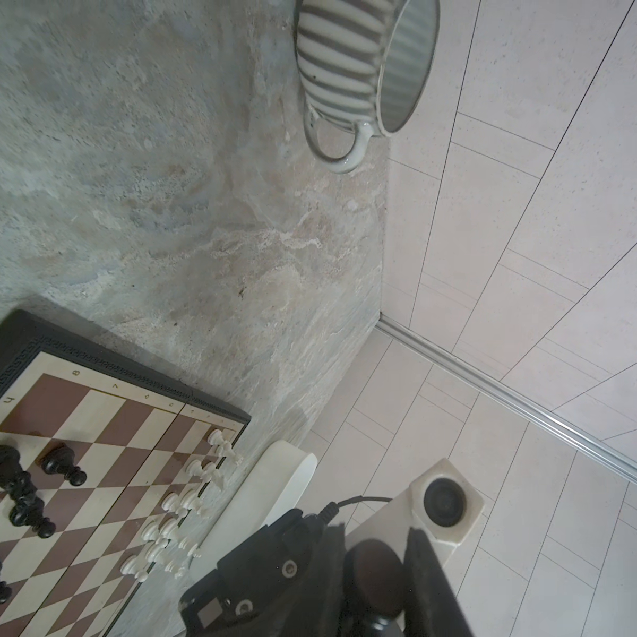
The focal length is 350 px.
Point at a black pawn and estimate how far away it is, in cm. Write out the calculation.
Location: (59, 461)
Edges: (51, 450), (72, 485)
Size in pixels = √((72 - 51)² + (485 - 450)²) = 41 px
Physical size ≈ 2.4 cm
Distance from the camera = focal length × physical size / size in pixels = 350 × 2.4 / 41 = 20.5 cm
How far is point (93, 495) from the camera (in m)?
0.256
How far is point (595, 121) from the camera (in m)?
0.354
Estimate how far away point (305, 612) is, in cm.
6.0
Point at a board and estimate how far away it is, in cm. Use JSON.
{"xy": [133, 432], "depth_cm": 26.2}
